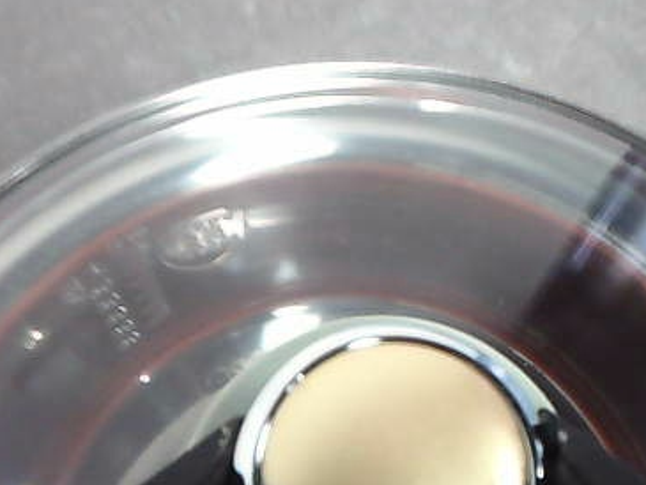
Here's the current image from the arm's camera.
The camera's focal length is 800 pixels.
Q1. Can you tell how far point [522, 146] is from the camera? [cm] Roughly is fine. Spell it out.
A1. nineteen centimetres

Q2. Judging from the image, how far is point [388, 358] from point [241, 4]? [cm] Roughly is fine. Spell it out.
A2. thirty-five centimetres

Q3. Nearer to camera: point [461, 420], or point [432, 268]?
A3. point [461, 420]

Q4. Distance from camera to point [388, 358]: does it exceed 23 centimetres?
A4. no

